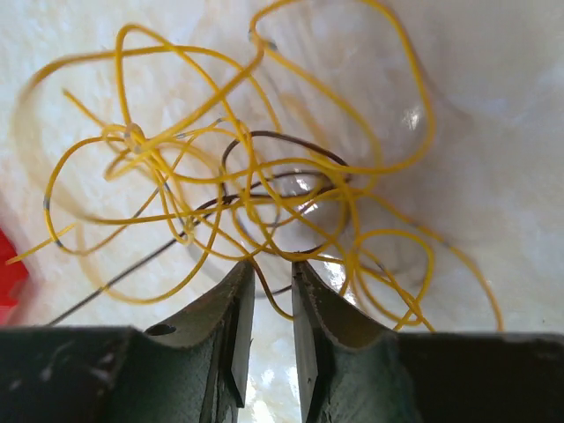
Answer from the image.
In camera coordinates, the point at (x=560, y=92) has a depth of 0.095 m.
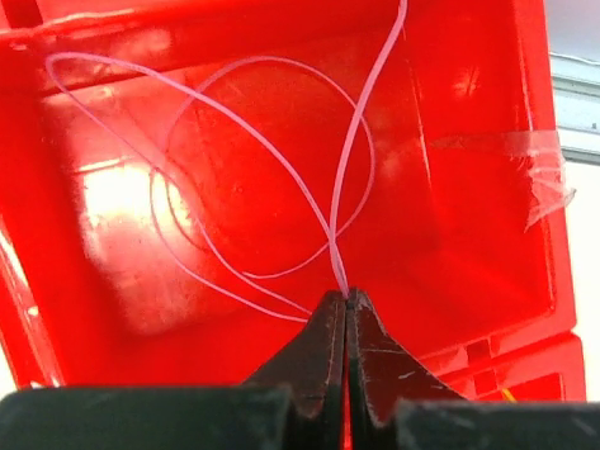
In camera coordinates, the point at (x=400, y=154) has a depth of 0.205 m.
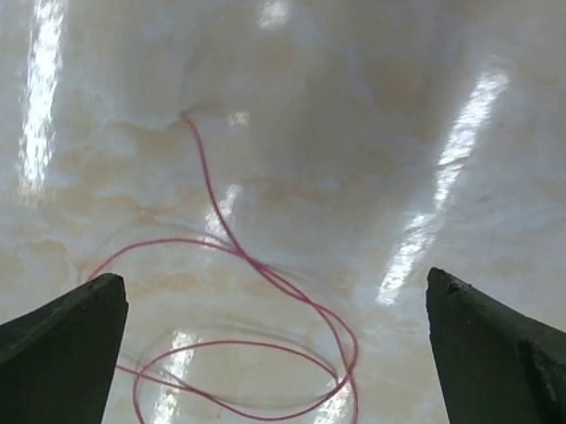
In camera coordinates, the point at (x=151, y=16) has a depth of 0.155 m.
